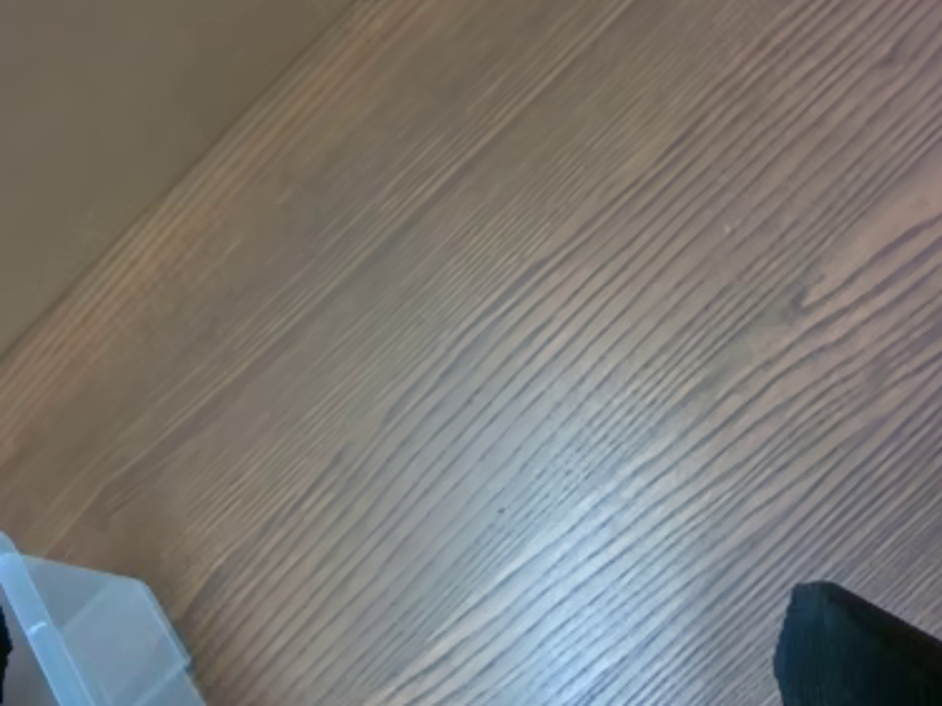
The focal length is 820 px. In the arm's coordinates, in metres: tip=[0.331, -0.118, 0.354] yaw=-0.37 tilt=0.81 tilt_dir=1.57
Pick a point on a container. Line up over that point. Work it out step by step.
Container: pixel (99, 694)
Where the gripper would land: (628, 604)
Offset right in the image ≈ -0.235 m
Offset up in the image ≈ -0.043 m
Image right, in the arm's axes = (cos(yaw), sin(yaw)) = (cos(-0.37), sin(-0.37)) = (0.932, -0.362)
Image up, in the arm's axes = (-sin(yaw), cos(yaw)) = (0.362, 0.932)
Move = offset right * image right + offset up * image up = -0.235 * (0.932, -0.362) + (-0.043) * (0.362, 0.932) = (-0.235, 0.045) m
Goal = tip + move = (0.331, -0.118) + (-0.235, 0.045) = (0.096, -0.073) m
Distance to move = sqrt((-0.235)^2 + 0.045^2) = 0.239 m
Lined up already (within 0.02 m)? 0.239 >= 0.02, so no
